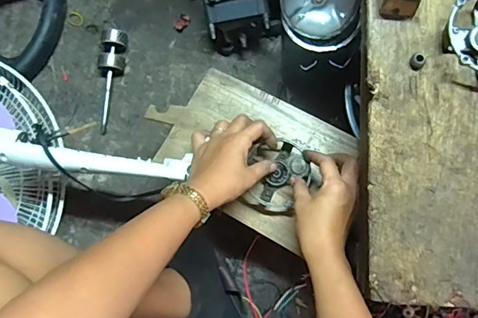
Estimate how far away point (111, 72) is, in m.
0.774
